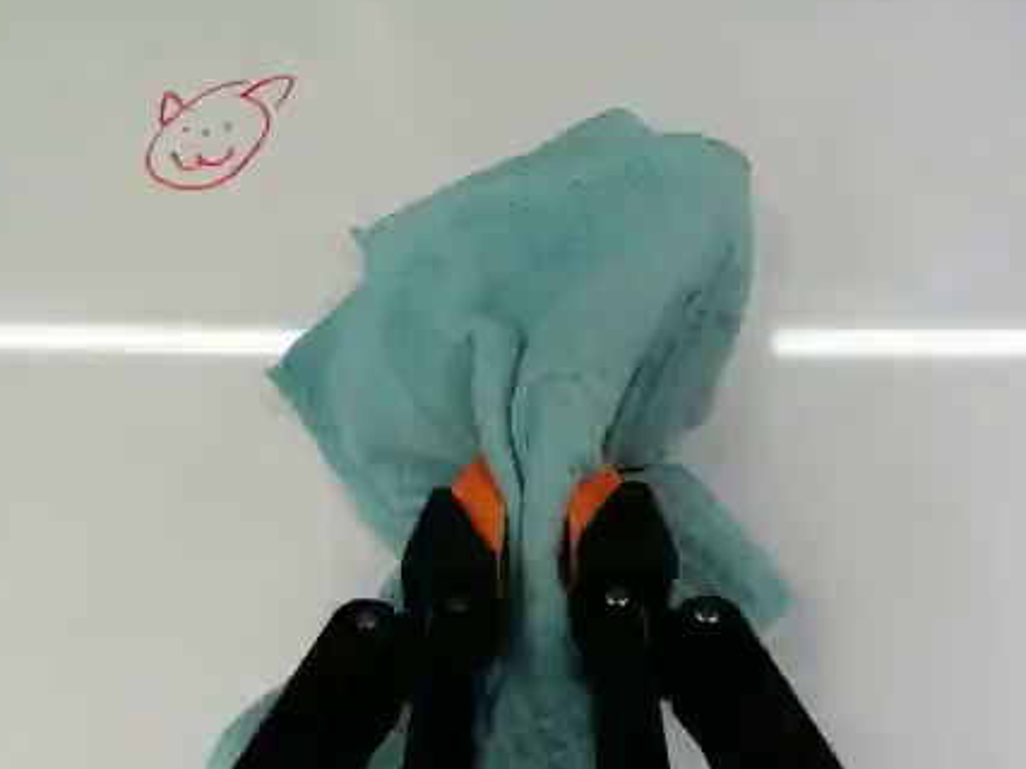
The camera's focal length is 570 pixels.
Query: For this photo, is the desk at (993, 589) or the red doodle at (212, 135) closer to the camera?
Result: The nearer one is the desk.
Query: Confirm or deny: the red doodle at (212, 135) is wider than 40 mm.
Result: Yes
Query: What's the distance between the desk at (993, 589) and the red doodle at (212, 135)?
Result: Around 374 mm.
